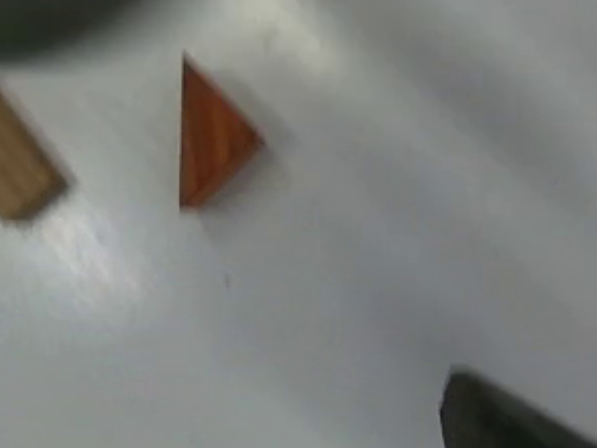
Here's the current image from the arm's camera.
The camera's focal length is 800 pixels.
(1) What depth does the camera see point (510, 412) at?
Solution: roughly 11.6 centimeters
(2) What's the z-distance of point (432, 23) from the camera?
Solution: roughly 32.8 centimeters
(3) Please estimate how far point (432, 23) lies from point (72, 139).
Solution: roughly 15.6 centimeters
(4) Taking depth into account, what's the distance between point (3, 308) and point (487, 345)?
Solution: roughly 20.6 centimeters
